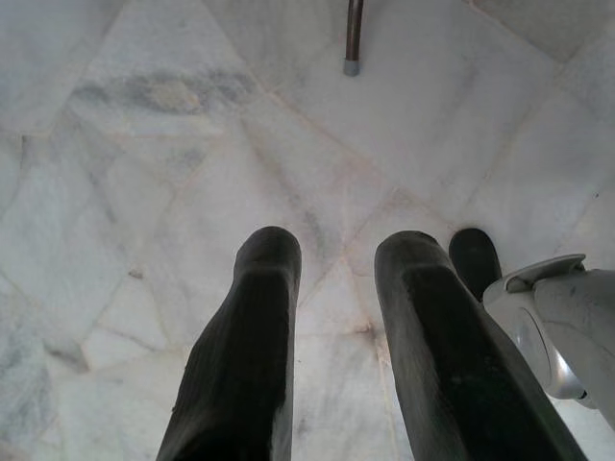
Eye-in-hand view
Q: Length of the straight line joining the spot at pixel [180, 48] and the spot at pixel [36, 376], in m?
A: Around 0.706 m, point to point.
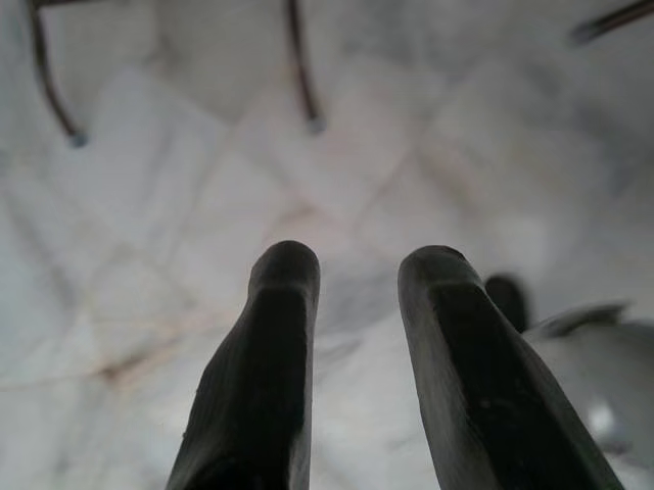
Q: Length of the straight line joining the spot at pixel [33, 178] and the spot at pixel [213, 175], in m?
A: Around 0.389 m, point to point.
